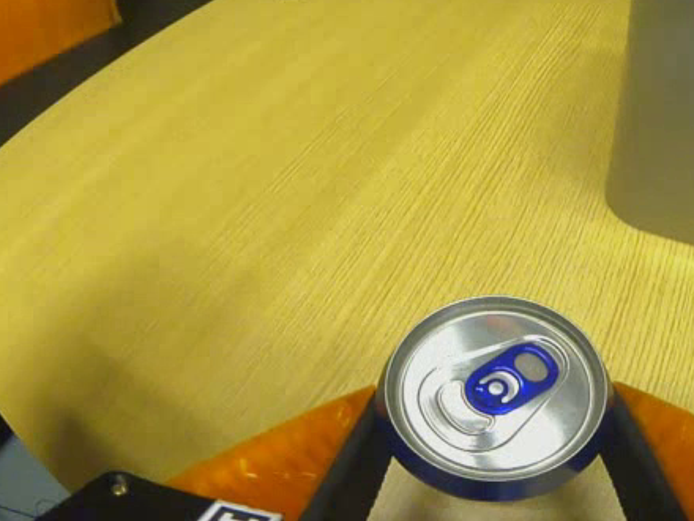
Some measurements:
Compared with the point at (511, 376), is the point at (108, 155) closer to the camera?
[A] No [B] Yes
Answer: A
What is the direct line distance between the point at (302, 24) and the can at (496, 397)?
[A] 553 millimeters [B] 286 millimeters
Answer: A
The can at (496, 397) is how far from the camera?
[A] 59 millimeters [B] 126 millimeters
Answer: B
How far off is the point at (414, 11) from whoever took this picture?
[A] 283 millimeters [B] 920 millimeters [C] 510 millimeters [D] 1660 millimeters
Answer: C
